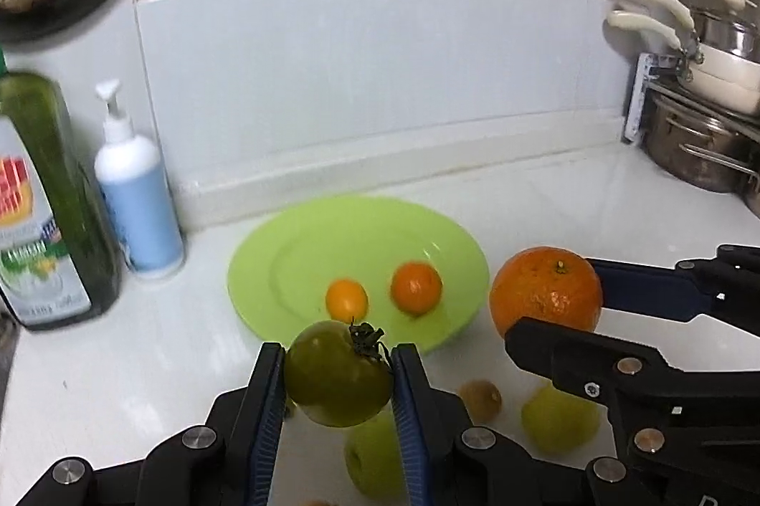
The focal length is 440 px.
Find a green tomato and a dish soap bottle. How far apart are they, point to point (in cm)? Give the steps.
Green tomato: at (336, 373), depth: about 10.3 cm
Dish soap bottle: at (129, 163), depth: about 32.6 cm
Difference in the image plane: about 19.5 cm
Depth difference = 32.6 - 10.3 = 22.3 cm
Straight-line distance = sqrt(difference in the image plane^2 + depth difference^2) = sqrt(19.5^2 + 22.3^2) = 29.6 cm
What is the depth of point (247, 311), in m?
0.33
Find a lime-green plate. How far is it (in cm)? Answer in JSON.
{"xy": [280, 272], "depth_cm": 38.7}
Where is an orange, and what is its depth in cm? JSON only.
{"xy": [543, 282], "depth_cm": 13.4}
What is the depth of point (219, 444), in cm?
7.6
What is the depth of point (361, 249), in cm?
41.3
